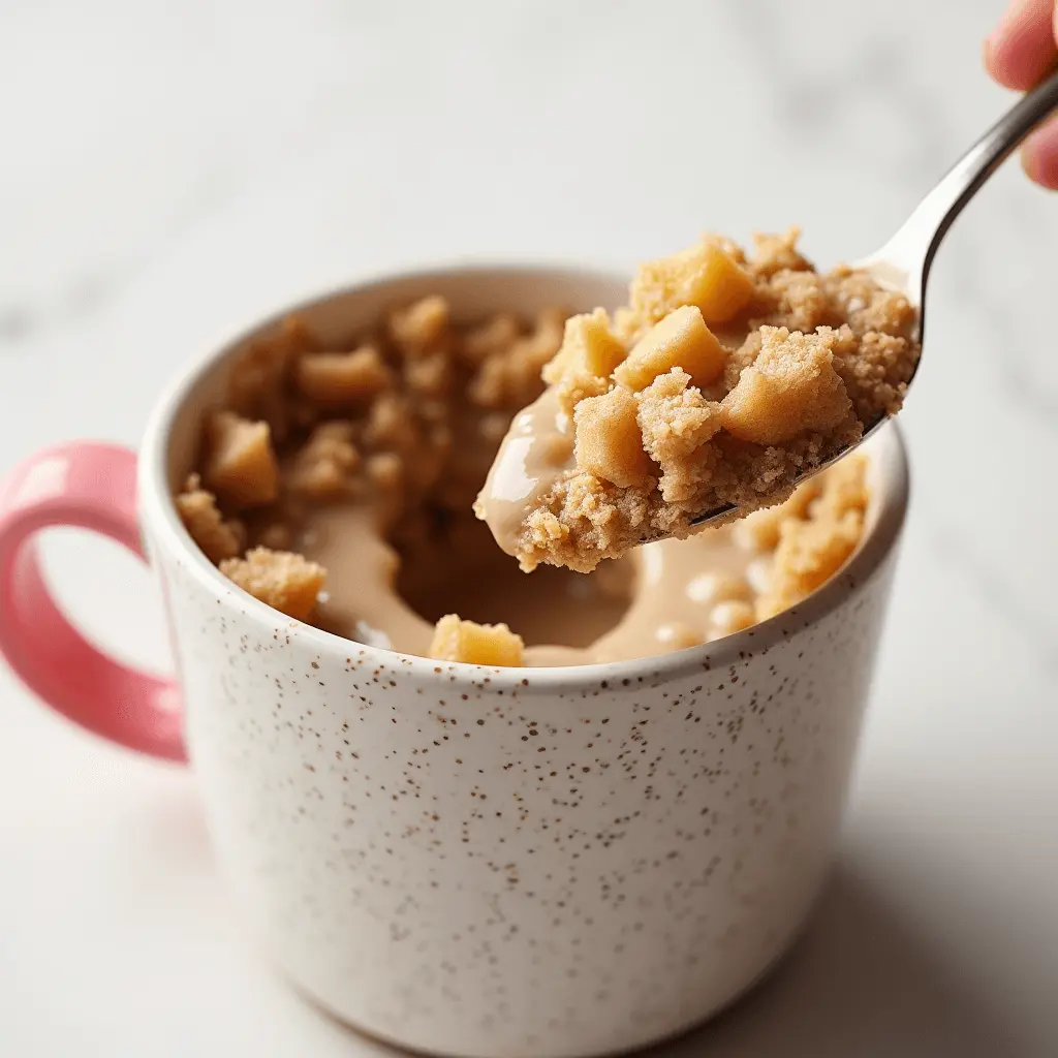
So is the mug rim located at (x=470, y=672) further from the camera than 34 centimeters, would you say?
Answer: no
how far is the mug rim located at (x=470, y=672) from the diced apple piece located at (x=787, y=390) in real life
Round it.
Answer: 4 centimeters
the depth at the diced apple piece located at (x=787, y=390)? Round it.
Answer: 25 centimeters
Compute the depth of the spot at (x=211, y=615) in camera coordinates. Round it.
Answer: 26 centimeters
